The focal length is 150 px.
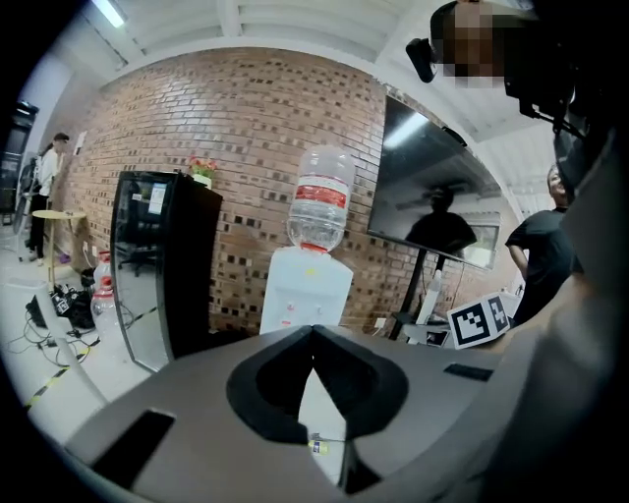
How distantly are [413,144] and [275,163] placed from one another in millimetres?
770

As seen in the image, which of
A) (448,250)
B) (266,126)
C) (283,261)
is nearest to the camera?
(283,261)

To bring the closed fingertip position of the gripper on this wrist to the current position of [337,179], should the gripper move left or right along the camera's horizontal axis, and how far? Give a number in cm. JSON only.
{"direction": "right", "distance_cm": 7.8}

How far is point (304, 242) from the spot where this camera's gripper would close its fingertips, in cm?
47.7

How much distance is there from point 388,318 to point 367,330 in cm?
22.0

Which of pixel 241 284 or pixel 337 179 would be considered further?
pixel 241 284

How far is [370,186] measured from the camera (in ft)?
3.138

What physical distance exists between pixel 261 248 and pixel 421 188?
3.036 feet

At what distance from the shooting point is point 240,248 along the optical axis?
0.861m

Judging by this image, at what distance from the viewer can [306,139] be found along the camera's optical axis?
2.741 feet

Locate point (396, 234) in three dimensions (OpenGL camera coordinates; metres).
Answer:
(0.353, 0.067, -0.595)

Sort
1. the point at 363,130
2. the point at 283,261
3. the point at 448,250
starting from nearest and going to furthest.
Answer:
the point at 283,261, the point at 448,250, the point at 363,130

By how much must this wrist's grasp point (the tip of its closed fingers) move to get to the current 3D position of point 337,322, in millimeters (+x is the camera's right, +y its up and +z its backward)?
(84, -249, -463)

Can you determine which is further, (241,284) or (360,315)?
(360,315)

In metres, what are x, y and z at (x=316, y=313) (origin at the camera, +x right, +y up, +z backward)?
(0.006, -0.248, -0.545)

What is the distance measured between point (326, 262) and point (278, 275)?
18.8 cm

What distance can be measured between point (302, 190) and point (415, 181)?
520 millimetres

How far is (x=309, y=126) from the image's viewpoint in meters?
0.824

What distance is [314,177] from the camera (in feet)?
1.761

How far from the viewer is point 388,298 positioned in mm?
1114

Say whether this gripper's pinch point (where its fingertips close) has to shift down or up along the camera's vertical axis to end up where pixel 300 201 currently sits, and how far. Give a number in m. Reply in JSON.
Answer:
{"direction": "up", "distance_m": 0.242}

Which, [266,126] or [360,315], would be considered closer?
[266,126]

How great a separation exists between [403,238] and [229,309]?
1.129 meters

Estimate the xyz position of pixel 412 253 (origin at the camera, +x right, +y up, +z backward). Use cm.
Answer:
(80.2, -3.5, -110.0)

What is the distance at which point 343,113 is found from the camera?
846 mm

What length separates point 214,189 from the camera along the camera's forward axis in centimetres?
78.1

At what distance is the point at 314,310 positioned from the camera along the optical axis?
0.541 metres
